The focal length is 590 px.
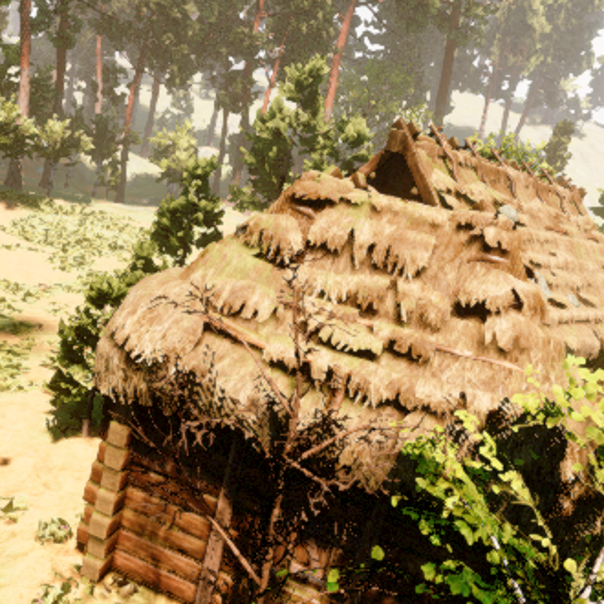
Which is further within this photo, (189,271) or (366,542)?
(189,271)

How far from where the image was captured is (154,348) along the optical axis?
295 inches

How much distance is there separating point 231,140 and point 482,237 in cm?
6251

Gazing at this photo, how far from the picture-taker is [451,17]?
187 ft

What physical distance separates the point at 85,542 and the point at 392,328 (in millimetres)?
5897

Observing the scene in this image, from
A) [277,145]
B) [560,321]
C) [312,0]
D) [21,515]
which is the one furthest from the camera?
[312,0]

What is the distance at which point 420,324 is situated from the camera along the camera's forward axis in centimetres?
776

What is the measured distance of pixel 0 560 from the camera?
880cm

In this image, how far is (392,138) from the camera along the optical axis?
15092mm

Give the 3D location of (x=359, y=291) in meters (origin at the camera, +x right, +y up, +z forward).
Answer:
(0.75, 0.14, 7.86)

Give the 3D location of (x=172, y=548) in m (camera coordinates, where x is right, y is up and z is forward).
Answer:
(-1.93, -3.65, 8.65)

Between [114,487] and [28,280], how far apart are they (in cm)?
1629

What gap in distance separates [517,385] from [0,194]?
1299 inches

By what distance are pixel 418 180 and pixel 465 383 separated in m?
8.67

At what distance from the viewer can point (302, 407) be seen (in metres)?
7.21

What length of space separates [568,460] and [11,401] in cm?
1184

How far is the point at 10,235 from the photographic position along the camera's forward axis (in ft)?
91.8

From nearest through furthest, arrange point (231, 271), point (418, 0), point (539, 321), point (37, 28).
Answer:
point (539, 321), point (231, 271), point (37, 28), point (418, 0)

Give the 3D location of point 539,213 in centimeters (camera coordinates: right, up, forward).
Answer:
(756, 287, 1930)

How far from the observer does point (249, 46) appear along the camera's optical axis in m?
49.1

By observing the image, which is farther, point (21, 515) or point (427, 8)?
point (427, 8)

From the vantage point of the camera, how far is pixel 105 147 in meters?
48.5

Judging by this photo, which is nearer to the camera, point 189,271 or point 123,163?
point 189,271
